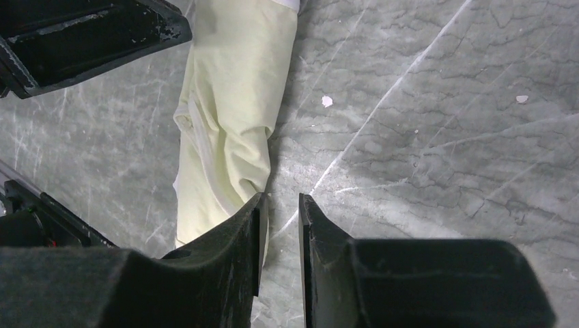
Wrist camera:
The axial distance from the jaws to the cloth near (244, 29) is 8.7 cm.
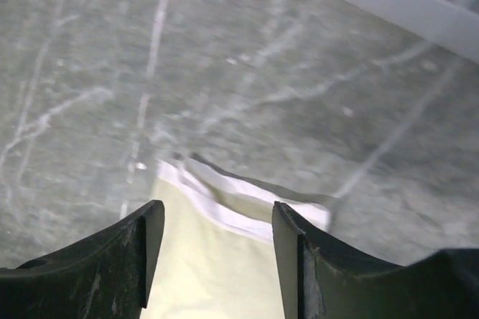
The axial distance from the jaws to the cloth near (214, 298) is 0.7 cm.
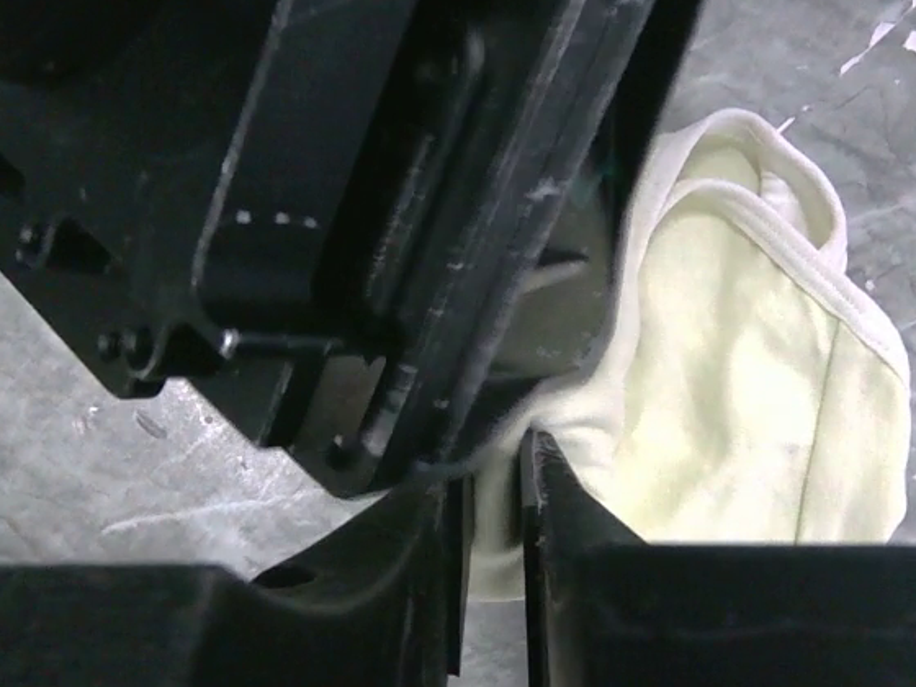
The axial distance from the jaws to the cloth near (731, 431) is 1.0 cm.
